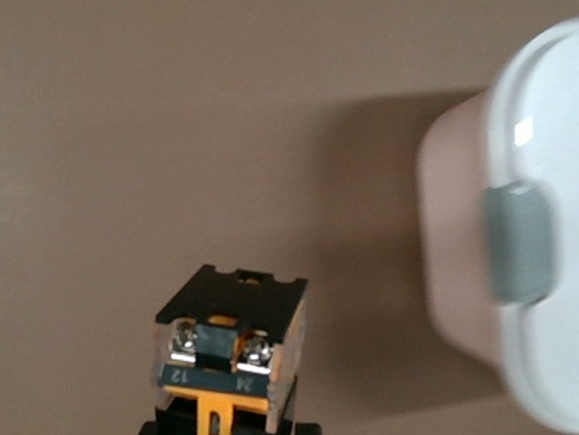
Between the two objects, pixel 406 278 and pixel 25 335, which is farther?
pixel 406 278

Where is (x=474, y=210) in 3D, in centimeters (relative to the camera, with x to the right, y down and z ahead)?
(11.2, -0.4, 34.6)

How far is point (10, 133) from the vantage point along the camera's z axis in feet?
1.260

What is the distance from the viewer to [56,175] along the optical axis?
0.391m

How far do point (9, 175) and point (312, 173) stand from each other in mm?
218

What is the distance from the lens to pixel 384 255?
453 mm

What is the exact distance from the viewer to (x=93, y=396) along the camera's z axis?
0.395 metres

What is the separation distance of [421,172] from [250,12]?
0.583ft

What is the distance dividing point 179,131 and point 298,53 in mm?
109

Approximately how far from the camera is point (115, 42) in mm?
403

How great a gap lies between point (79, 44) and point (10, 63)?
4.8 cm

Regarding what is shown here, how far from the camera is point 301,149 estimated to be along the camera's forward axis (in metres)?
0.436

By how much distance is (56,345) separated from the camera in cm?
39.0

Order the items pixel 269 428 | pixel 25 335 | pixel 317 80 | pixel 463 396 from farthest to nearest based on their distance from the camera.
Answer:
pixel 463 396 > pixel 317 80 > pixel 25 335 > pixel 269 428

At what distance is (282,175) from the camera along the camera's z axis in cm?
43.3

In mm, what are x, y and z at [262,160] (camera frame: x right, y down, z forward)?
(-21, -42, 429)

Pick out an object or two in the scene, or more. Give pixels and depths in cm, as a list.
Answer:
- switch (227, 371): 11.7 cm

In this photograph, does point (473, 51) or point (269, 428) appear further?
point (473, 51)
